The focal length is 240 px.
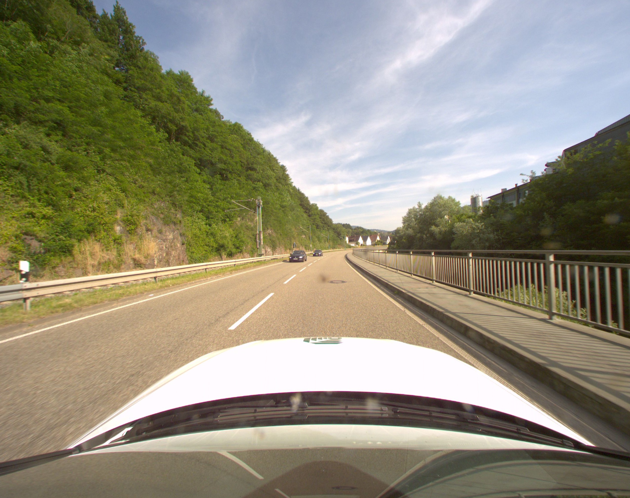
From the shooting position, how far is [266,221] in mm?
54089

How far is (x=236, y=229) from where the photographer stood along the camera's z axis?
3808 cm

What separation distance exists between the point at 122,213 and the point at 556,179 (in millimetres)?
46582

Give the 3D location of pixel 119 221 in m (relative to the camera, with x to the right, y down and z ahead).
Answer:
(-15.19, -1.98, 17.89)

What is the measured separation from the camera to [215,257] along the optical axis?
100 feet

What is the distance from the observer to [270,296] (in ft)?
25.0

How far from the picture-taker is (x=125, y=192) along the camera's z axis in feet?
63.1

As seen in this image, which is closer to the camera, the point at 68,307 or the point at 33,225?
the point at 68,307

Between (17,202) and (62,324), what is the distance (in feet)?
46.4

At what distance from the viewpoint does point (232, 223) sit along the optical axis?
38.5 m

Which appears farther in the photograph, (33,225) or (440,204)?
(440,204)

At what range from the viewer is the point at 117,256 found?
17.1 metres

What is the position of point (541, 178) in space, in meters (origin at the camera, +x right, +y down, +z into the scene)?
(29.34, -8.95, 31.12)

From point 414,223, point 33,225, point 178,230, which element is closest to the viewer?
point 33,225

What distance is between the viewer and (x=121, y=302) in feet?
22.9

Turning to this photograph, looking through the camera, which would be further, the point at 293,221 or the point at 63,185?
the point at 293,221

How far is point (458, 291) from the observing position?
6900mm

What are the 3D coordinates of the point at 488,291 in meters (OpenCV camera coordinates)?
(4.14, 1.06, 5.77)

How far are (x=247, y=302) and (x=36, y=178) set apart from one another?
53.9 feet

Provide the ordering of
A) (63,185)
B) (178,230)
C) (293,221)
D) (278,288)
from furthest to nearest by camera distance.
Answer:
(293,221)
(178,230)
(63,185)
(278,288)

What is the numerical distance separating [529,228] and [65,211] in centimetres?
4703

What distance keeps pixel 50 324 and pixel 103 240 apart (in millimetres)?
14691

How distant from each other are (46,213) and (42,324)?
13392 mm
